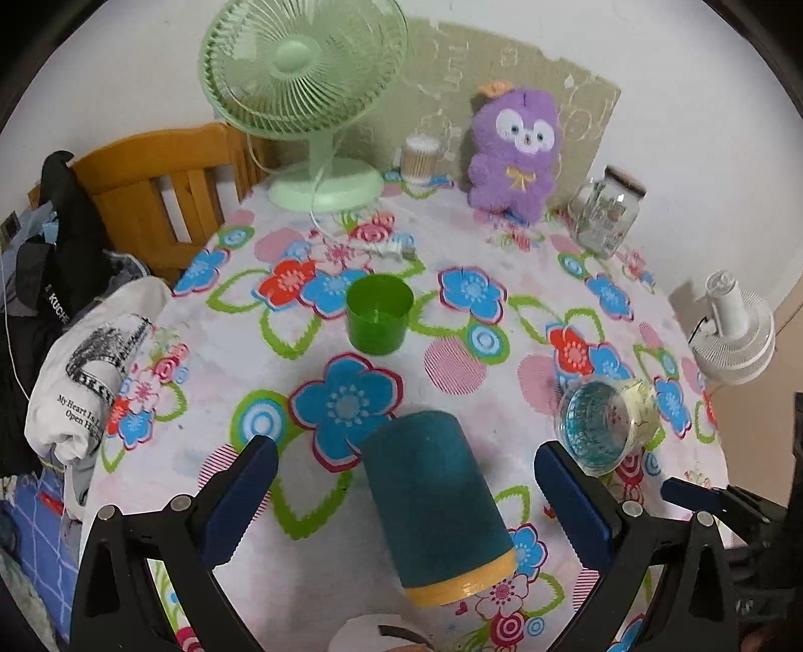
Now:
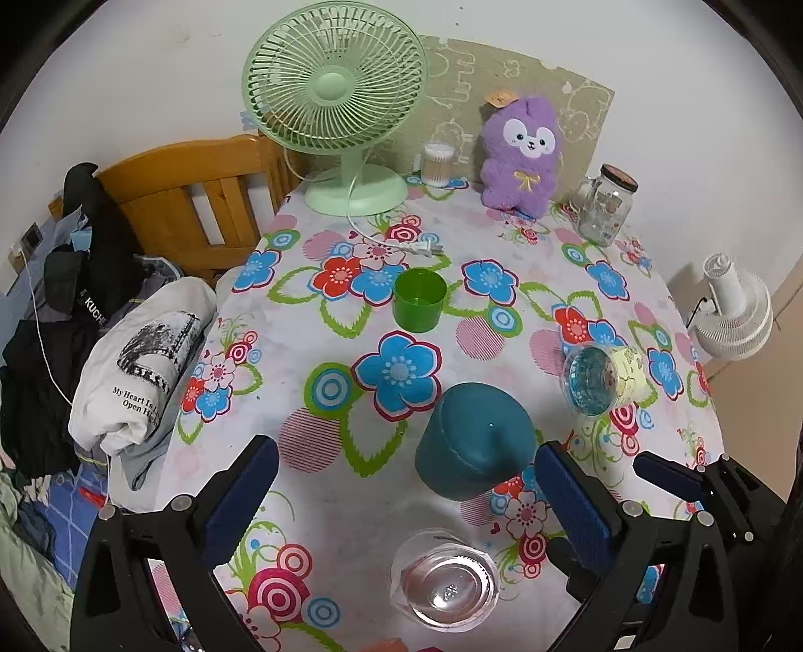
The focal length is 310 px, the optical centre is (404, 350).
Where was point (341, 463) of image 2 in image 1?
[268, 519]
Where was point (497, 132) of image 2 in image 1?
[488, 124]
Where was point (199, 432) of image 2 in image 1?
[120, 460]
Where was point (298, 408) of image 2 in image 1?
[222, 444]
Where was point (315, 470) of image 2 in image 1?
hidden
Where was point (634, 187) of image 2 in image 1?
[641, 192]
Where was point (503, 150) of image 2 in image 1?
[494, 144]
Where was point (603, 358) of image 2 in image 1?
[607, 393]
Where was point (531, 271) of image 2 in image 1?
[522, 283]
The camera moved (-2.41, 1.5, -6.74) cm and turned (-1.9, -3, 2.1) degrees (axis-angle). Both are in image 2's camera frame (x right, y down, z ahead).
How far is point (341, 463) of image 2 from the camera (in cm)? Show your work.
Same point in image 1: (268, 519)
Lens distortion: too large to triangulate
Depth by eye ≈ 24.3 cm
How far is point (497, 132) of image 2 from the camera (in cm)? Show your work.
Same point in image 1: (488, 124)
Lens distortion: too large to triangulate
Depth by eye ≈ 38.8 cm
